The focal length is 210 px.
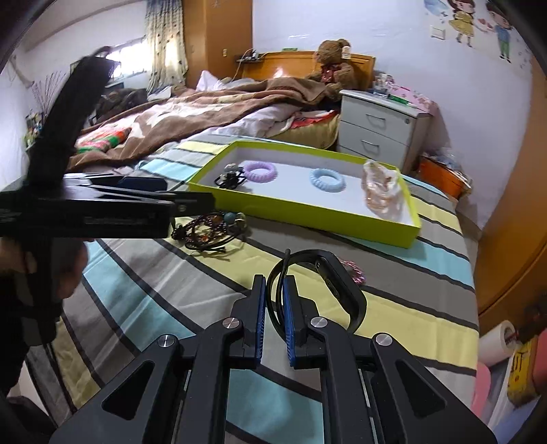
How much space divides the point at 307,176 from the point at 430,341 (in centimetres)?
26.9

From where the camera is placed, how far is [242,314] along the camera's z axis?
8.6cm

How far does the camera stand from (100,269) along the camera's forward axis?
0.18 meters

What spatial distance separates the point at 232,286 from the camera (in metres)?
0.18

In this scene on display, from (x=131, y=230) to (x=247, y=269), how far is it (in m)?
0.12

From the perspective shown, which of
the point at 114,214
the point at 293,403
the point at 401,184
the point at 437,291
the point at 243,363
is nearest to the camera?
the point at 243,363

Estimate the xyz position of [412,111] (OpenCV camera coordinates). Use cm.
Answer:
(61.8, -51.7, 66.1)

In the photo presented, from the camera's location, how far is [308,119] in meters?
0.93

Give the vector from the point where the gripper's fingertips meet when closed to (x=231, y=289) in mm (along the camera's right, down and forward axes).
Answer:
(-36, 16, 47)

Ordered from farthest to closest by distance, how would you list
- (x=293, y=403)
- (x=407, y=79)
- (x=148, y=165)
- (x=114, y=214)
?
(x=407, y=79) > (x=148, y=165) > (x=293, y=403) > (x=114, y=214)

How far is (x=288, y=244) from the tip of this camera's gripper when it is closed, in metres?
0.09

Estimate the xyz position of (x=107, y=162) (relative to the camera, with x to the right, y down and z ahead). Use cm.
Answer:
(-50.7, -20.7, 47.5)

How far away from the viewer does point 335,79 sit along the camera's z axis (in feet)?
2.97

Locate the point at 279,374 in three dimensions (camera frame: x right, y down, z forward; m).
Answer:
(0.006, 0.103, 0.124)

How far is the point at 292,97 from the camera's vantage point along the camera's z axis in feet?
2.96

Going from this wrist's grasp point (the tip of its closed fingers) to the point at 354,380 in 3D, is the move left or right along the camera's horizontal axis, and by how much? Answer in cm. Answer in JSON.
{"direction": "right", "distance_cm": 2.3}

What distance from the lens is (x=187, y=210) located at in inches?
5.54

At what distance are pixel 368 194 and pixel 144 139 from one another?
73.3 centimetres

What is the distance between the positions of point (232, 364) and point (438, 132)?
1.42 metres

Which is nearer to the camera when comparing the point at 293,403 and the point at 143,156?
the point at 293,403

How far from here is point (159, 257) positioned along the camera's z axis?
0.20 meters

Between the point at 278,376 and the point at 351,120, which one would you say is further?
the point at 351,120

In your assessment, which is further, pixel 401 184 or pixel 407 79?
pixel 407 79

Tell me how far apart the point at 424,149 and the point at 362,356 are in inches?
53.72

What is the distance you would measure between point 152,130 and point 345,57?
107.8cm

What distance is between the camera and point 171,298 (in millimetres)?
166

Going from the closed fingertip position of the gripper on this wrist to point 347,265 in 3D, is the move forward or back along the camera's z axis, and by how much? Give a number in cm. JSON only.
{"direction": "forward", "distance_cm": 5.8}
